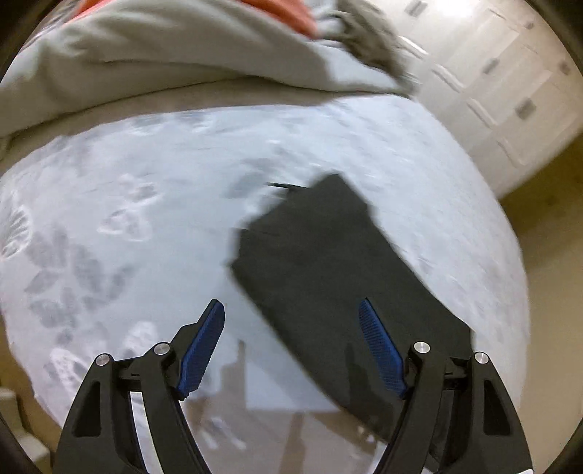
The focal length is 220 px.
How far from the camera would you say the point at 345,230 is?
0.230 m

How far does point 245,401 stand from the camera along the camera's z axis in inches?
5.08

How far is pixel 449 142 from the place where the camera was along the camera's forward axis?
0.797 metres

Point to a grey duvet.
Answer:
[164, 54]

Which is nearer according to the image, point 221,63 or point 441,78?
point 221,63

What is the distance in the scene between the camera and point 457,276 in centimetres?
31.5

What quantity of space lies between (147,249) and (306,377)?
0.518 feet

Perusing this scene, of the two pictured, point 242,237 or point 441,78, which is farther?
point 441,78

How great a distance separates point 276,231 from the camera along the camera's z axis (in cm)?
19.8

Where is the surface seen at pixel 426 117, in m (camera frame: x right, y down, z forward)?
(0.631, -0.604, 0.803)

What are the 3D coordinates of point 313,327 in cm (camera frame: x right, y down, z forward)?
(1.7, 6.5, 17.2)

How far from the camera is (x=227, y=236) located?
18.0 centimetres

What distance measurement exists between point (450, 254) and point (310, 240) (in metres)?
0.295

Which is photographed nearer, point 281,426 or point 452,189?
point 281,426

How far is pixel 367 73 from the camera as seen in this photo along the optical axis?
1.791 ft

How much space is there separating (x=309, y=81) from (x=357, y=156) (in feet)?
0.608

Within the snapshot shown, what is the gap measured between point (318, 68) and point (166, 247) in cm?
39.1

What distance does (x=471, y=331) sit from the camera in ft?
0.805

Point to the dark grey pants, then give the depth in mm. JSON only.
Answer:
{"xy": [328, 276], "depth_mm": 199}
